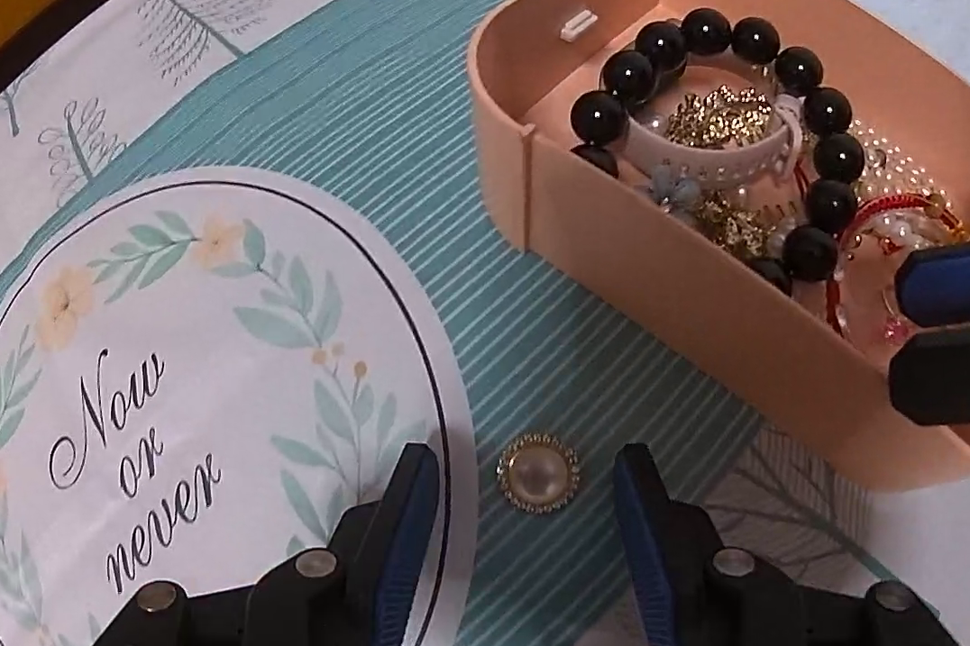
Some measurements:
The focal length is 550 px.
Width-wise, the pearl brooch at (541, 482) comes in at 20 mm.
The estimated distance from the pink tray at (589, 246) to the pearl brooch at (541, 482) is 57 mm.
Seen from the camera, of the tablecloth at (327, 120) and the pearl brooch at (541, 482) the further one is the tablecloth.
